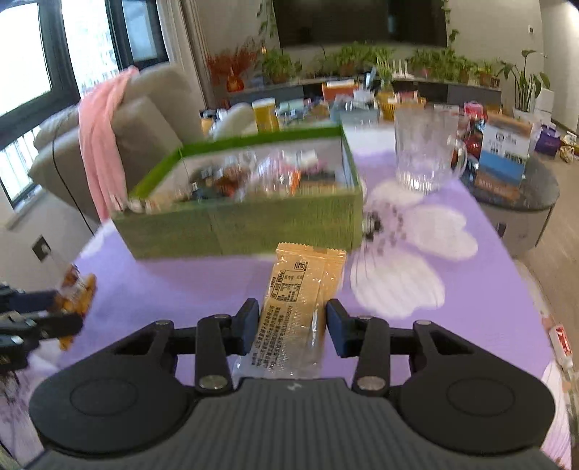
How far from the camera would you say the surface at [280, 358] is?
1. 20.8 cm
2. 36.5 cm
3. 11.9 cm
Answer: 3.
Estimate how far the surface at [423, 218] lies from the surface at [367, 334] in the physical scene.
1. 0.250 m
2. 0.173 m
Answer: 1.
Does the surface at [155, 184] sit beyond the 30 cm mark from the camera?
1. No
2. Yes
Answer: 2.
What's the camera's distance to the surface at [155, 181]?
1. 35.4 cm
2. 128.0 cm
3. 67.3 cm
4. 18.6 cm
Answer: 1.
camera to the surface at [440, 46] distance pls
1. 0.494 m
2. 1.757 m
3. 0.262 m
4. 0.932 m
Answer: 2.
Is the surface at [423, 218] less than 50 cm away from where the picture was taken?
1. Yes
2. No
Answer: 1.
